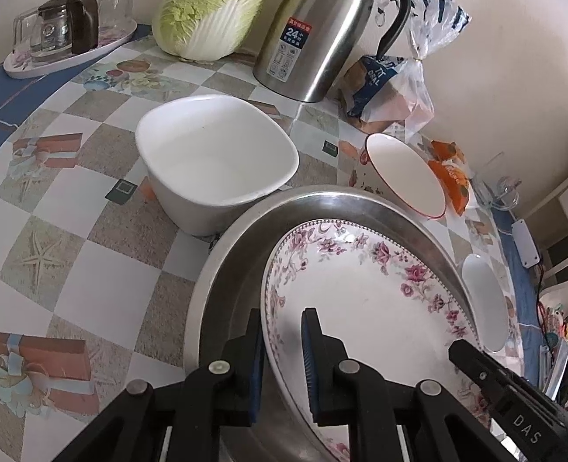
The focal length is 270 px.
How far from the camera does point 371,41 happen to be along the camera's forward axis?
1.280 ft

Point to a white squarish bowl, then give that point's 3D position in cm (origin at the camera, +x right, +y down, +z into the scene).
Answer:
[213, 152], at (-6.5, -7.4, 23.7)

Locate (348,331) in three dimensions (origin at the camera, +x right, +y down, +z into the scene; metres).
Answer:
(0.042, 0.065, 0.161)

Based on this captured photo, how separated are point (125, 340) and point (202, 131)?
0.580ft

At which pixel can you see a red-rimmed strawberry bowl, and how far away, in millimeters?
[407,175], 297 millimeters

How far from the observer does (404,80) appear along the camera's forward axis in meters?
0.311

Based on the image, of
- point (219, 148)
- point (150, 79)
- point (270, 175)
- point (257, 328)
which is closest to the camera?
point (257, 328)

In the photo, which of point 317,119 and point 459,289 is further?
point 317,119

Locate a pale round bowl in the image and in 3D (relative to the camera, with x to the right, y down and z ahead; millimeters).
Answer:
(484, 301), at (245, 82, 252)

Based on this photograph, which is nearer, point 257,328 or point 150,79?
point 257,328

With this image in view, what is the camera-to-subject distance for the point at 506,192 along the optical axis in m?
0.413

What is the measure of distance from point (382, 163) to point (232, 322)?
25.8cm

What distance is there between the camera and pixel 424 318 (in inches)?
7.25

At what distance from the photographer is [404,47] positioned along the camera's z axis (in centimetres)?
30.9

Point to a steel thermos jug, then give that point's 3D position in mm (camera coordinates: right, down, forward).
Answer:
(327,26), at (57, -274, 276)

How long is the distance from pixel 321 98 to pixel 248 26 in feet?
0.543

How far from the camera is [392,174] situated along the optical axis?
12.00 inches

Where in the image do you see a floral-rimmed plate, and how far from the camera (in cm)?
(370, 301), 18.0 cm

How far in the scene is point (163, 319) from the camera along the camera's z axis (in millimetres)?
158

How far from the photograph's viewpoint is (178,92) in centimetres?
28.4

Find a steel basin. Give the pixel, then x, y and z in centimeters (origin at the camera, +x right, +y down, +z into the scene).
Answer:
[221,262], at (-3.2, 1.6, 13.4)

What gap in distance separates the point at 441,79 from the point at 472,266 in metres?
0.393

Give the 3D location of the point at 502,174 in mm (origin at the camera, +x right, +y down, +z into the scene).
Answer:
(463, -130, 421)
